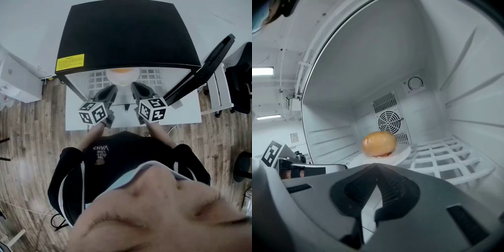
Between the surface at 325,179 and the surface at 394,74, the one that lies farther from the camera is the surface at 394,74.
Between the surface at 338,61 and the surface at 392,125, the one that lies farther from the camera is the surface at 392,125.
Between the surface at 415,99 and the surface at 388,153, the one that lies farther from the camera is the surface at 415,99.
Taking depth into account, the surface at 310,107 and the surface at 415,99 are 349 millimeters apart.
